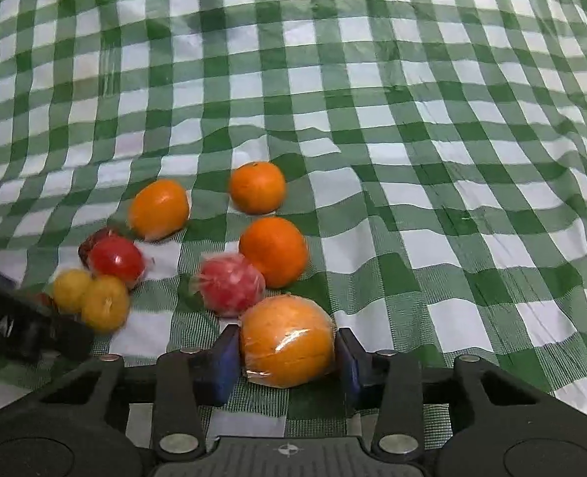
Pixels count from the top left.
Prompt: What is the depth value of the surface at x=409, y=293 in centimetres?
Response: It's roughly 15.9 cm from the lens.

Prompt: What is the depth value of the surface at x=184, y=72 in centimetres?
Response: It's roughly 33.4 cm from the lens.

Prompt: What is the depth value of the surface at x=211, y=280 in centimetres?
Response: It's roughly 15.5 cm from the lens.

Prompt: What is the depth value of the surface at x=415, y=247 in centimetres?
Response: It's roughly 18.7 cm from the lens.

Prompt: What is the depth value of the surface at x=562, y=52 in centimetres?
Response: It's roughly 30.8 cm from the lens.

Prompt: What is the depth value of the surface at x=206, y=149 in centimetres?
Response: It's roughly 28.0 cm from the lens.

Prompt: If I'm looking through this camera, how far away is the surface at x=532, y=354 in centimetres?
Response: That's 13.5 cm.

Prompt: Roughly how far is the surface at x=409, y=293 from the surface at x=206, y=149 in the actual scene in centimetres?
Response: Roughly 19.5 cm in a straight line.

